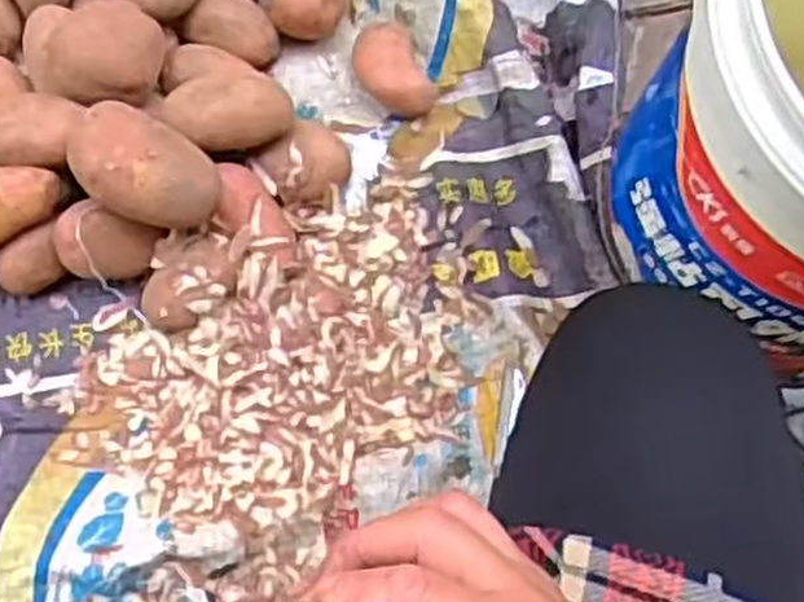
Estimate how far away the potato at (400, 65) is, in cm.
91.8
